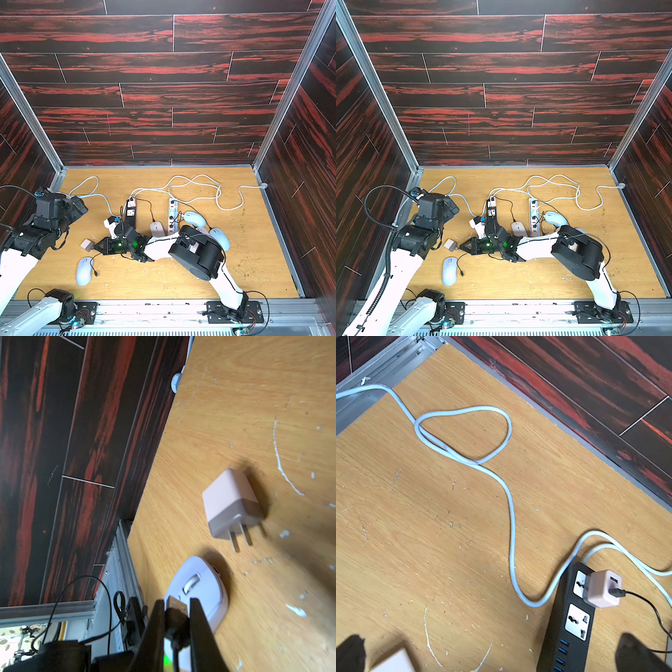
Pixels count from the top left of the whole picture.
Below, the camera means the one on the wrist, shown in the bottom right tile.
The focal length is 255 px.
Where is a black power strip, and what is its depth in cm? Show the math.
Position in the image: (553, 665)
Edges: (548, 622), (592, 630)
Size in pixels = √((592 − 548)² + (630 − 622)²) = 45 px
Actual size ≈ 5.9 cm
Distance = focal length × actual size ÷ size in pixels = 255 × 5.9 ÷ 45 = 33.4 cm
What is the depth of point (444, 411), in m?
0.44
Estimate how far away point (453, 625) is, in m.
0.32
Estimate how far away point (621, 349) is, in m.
0.40
